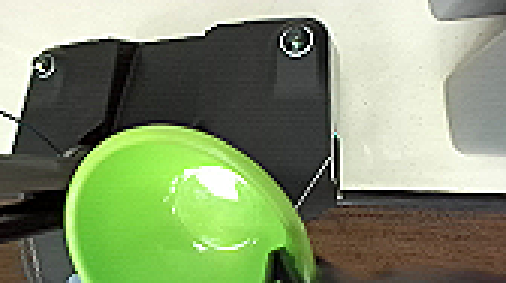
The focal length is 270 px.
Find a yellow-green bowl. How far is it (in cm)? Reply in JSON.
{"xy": [188, 203], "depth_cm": 16.9}
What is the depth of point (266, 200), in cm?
14.4
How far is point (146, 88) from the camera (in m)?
0.570
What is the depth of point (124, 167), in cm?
15.2
